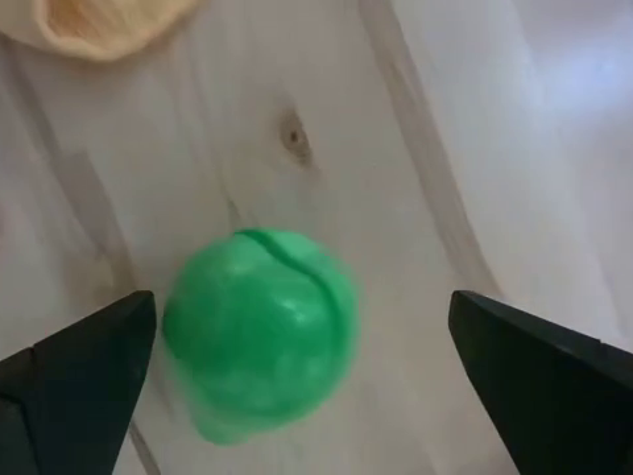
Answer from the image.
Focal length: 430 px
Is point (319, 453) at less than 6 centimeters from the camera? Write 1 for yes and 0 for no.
0
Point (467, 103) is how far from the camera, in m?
0.154 meters
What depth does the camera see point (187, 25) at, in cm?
12.9 centimeters
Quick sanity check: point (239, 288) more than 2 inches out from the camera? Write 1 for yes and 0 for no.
1
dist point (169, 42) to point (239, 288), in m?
0.081 meters
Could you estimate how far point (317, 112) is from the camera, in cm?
14.0 centimeters
